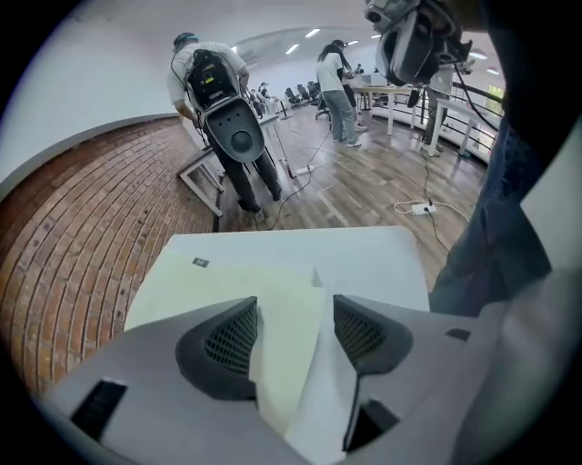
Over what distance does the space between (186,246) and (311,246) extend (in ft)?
1.037

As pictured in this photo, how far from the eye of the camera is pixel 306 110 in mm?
4396

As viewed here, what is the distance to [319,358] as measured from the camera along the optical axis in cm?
11.5

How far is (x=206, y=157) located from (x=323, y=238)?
1.560 metres

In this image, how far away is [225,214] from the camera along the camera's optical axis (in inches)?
67.86

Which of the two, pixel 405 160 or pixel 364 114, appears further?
pixel 364 114

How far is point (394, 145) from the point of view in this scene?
1.570 meters

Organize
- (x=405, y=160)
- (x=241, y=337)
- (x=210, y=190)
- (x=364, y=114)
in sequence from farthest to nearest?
1. (x=364, y=114)
2. (x=210, y=190)
3. (x=405, y=160)
4. (x=241, y=337)

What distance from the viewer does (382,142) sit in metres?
1.708

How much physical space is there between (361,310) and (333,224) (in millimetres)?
1120

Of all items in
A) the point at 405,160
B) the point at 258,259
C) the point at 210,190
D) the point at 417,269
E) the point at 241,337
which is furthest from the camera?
the point at 210,190

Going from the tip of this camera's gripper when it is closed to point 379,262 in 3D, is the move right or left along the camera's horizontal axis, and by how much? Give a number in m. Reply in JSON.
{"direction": "right", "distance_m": 0.102}

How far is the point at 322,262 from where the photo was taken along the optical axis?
181mm

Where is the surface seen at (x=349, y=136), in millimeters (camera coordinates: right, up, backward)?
(835, 1434, -1747)

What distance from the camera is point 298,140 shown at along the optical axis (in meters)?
2.540

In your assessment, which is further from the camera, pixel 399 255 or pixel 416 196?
pixel 416 196

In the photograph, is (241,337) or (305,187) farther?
(305,187)

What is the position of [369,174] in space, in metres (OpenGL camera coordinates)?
(0.846, 0.638, -1.365)

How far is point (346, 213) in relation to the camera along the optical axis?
3.812 feet

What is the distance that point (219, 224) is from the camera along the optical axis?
64.35 inches

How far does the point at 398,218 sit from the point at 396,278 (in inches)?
44.60

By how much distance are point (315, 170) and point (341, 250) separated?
1753 mm

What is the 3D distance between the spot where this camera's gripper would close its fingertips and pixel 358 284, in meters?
0.082

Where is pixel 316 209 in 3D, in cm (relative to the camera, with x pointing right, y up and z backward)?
(21.1, 21.5, -130.2)

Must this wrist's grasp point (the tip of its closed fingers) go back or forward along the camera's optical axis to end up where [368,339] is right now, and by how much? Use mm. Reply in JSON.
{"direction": "back", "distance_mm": 55}

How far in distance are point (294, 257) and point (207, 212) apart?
1.705 metres

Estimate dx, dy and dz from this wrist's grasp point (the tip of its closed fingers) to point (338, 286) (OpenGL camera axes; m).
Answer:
(0.047, -0.014, -0.047)
